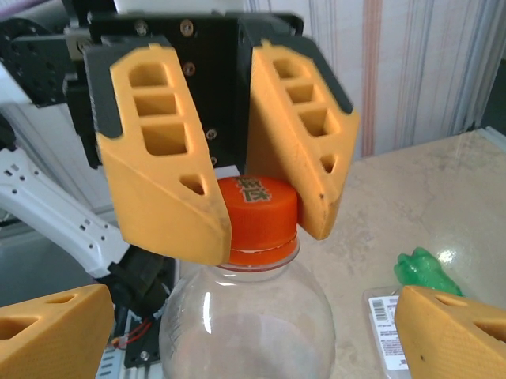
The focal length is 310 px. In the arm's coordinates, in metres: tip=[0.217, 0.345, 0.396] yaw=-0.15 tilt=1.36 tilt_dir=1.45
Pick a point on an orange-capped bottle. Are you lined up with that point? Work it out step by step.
Orange-capped bottle: at (250, 317)
Going straight down, the gripper lands at: (253, 299)
Error right in the picture ≈ -0.001 m
Error up in the picture ≈ -0.005 m
Picture right, in the arm's axes = (cos(yaw), sin(yaw)) = (cos(-0.15), sin(-0.15)) = (0.989, -0.149)
Picture up, in the arm's axes = (-sin(yaw), cos(yaw)) = (0.149, 0.989)
Move = error right * picture right + error up * picture up = -0.001 * (0.989, -0.149) + (-0.005) * (0.149, 0.989) = (-0.002, -0.005) m
Goal = tip + move = (0.217, 0.345) + (-0.002, -0.005) = (0.215, 0.340) m
Length of the move = sqrt((-0.002)^2 + (-0.005)^2) = 0.005 m
Lined up (within 0.02 m)? 0.005 < 0.02, so yes
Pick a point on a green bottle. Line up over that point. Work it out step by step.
Green bottle: at (419, 268)
Going straight down, the gripper lands at: (253, 299)
Error right in the picture ≈ 0.184 m
Error up in the picture ≈ 0.218 m
Picture right, in the arm's axes = (cos(yaw), sin(yaw)) = (cos(-0.15), sin(-0.15)) = (0.989, -0.149)
Picture up, in the arm's axes = (-sin(yaw), cos(yaw)) = (0.149, 0.989)
Move = error right * picture right + error up * picture up = 0.184 * (0.989, -0.149) + 0.218 * (0.149, 0.989) = (0.214, 0.188) m
Goal = tip + move = (0.217, 0.345) + (0.214, 0.188) = (0.431, 0.533) m
Length of the move = sqrt(0.214^2 + 0.188^2) = 0.285 m
Lined up already (within 0.02 m)? 0.285 >= 0.02, so no
